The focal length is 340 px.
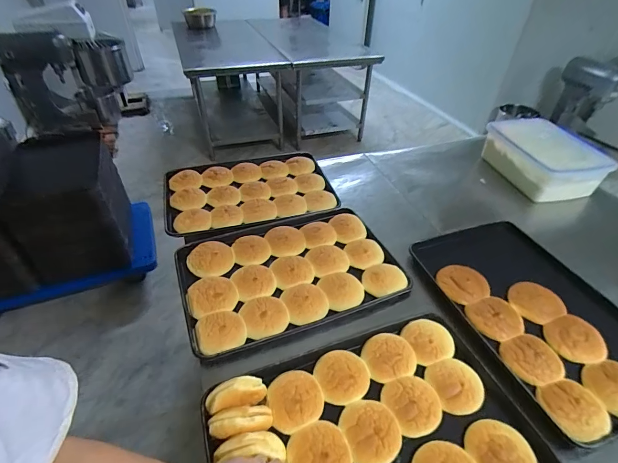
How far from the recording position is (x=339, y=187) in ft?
4.218

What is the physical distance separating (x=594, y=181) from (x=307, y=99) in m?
2.042

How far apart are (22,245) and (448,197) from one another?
1679 mm

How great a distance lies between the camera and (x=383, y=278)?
0.930m

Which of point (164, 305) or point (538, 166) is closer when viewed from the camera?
point (538, 166)

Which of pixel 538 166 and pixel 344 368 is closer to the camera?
pixel 344 368

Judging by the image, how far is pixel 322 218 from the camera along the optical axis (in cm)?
112.3

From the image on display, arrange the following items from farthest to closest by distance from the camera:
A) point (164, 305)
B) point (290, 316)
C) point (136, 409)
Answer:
point (164, 305) > point (136, 409) > point (290, 316)

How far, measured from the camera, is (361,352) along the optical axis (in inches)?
30.78

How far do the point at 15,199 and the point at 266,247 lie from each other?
1.064 m

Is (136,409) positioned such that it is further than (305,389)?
Yes

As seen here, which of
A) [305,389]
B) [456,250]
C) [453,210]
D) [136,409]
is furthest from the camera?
[136,409]

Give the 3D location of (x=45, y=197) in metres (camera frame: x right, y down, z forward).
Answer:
(-1.039, -0.133, 1.349)

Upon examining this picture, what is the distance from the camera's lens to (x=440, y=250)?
1024 millimetres

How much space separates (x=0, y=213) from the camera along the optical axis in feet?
4.234

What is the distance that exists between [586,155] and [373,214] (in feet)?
2.664

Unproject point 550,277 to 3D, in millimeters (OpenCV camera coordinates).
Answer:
(677, 128, 957)

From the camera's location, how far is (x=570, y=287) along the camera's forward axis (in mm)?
923

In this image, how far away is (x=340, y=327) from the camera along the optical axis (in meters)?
0.863

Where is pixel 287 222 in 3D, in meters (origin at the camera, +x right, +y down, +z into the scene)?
(-0.070, -0.030, 1.105)

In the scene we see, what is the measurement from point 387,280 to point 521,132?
0.924m

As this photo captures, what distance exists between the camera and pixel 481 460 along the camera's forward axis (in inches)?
24.38

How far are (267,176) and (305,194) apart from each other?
0.177 metres
